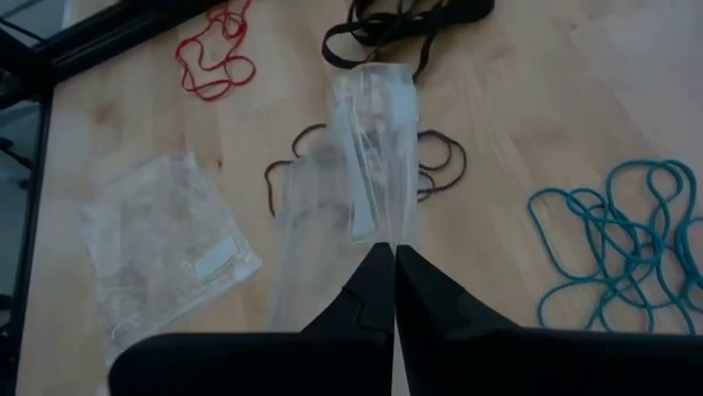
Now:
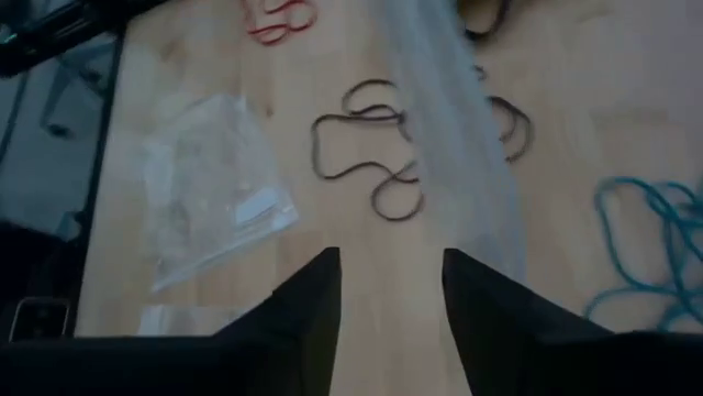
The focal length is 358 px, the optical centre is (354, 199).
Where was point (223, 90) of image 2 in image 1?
[168, 148]
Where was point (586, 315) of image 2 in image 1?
[537, 311]
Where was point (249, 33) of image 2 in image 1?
[190, 90]
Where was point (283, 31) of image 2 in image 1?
[226, 86]
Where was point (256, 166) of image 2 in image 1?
[211, 219]
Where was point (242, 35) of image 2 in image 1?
[182, 93]
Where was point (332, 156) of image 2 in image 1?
[288, 200]
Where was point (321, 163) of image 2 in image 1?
[277, 208]
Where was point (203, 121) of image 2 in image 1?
[149, 181]
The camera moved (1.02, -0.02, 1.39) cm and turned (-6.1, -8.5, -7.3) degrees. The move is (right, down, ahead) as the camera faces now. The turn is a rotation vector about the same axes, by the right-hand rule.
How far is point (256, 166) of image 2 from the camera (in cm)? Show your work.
Match in image 1: (211, 219)
Lens distortion: small
Corrected for the turn = (211, 219) rotated by (6.1, 8.5, 7.3) degrees = (270, 167)
Disparity in x = 270 - 256 = 14 px
Pixels from centre = 270 - 354 = -84 px
Depth = (focal length · move right - pixels from centre · move ahead) / disparity = (358 · 1.02 - (-84) · 1.39) / 14 = (365.16 - (-116.76)) / 14 = 481.92 / 14 = 34.4 cm
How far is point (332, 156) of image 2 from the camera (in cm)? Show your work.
Match in image 1: (288, 200)
Lens distortion: small
Corrected for the turn = (288, 200) rotated by (6.1, 8.5, 7.3) degrees = (344, 157)
Disparity in x = 344 - 332 = 12 px
Pixels from centre = 344 - 354 = -10 px
Depth = (focal length · move right - pixels from centre · move ahead) / disparity = (358 · 1.02 - (-10) · 1.39) / 12 = (365.16 - (-13.9)) / 12 = 379.06 / 12 = 31.6 cm
